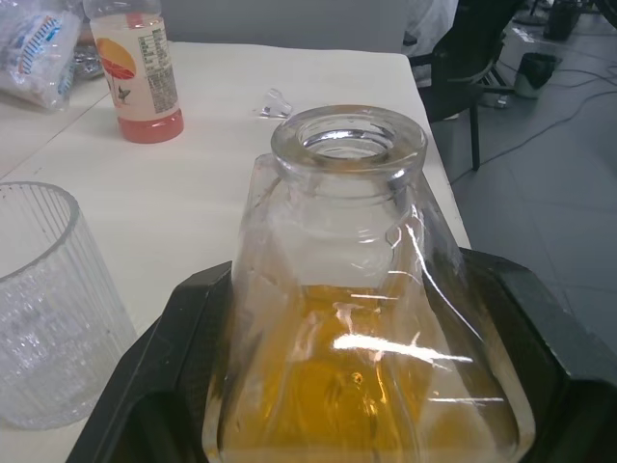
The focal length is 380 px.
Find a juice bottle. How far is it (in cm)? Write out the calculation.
Position in the image: (127, 28)
Edges: (105, 74), (170, 61)
Apparent span = √((170 - 105)² + (74 - 61)²) = 66 px
Physical span ≈ 5.8 cm
Depth = focal length · physical span / apparent span = 380 · 5.8 / 66 = 33.4 cm
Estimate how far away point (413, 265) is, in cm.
8.0
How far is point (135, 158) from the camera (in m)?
0.353
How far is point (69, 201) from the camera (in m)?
0.153
